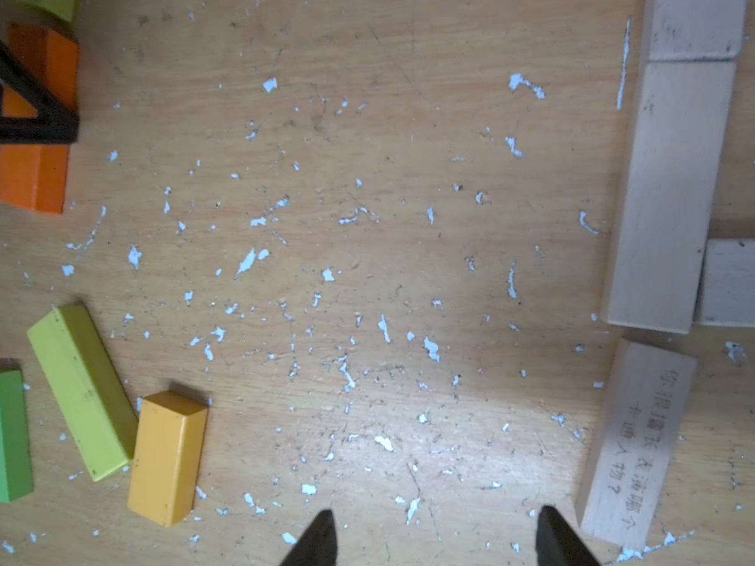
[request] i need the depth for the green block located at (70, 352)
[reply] About 8.0 in
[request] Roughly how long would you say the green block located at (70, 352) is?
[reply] About 3.5 in
